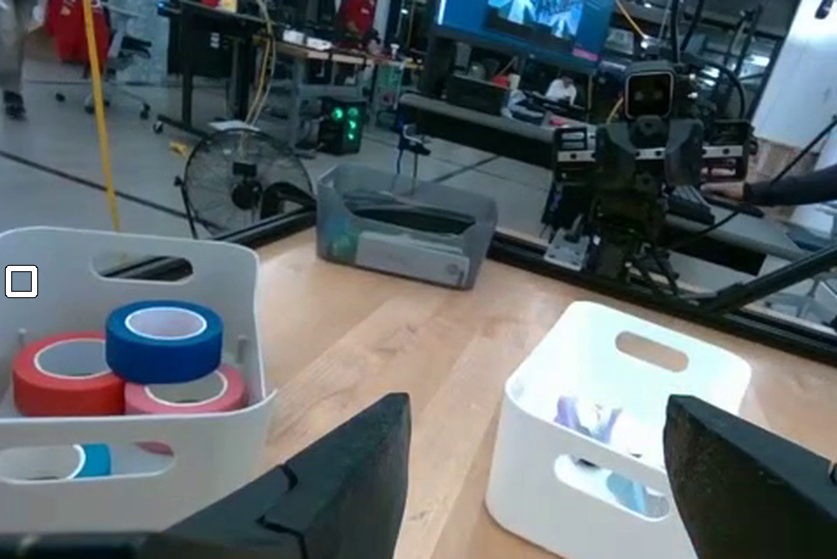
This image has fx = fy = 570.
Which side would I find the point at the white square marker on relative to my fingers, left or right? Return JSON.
{"result": "left"}

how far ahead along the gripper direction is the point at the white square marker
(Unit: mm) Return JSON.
{"result_mm": 214}

